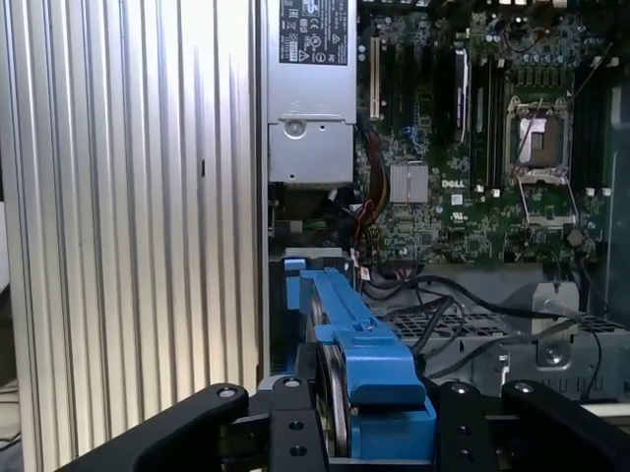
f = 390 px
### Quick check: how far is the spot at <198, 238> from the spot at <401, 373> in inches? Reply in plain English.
The spot at <401, 373> lies at a distance from the spot at <198, 238> of about 15.7in.

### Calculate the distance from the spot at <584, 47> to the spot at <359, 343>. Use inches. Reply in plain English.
The direct distance between the spot at <584, 47> and the spot at <359, 343> works out to 20.2in.

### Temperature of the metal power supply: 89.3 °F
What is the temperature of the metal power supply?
The metal power supply is at 89.3 °F.

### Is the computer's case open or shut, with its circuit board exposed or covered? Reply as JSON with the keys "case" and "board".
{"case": "open", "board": "exposed"}

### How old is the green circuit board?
Can't tell from the photo.

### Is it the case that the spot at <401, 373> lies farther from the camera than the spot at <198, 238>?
no

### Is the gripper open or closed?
The gripper is closed around a blue plastic part.

